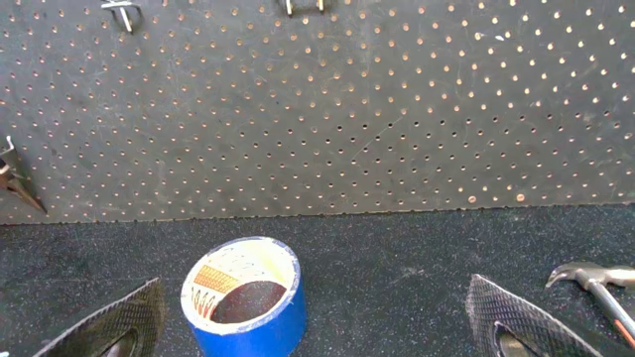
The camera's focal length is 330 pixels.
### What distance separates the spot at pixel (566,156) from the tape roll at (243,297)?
About 34.8 cm.

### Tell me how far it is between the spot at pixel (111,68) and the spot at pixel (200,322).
About 27.1 cm.

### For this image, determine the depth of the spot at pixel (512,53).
About 29.1 cm.

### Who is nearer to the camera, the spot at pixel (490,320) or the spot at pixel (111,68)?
The spot at pixel (490,320).

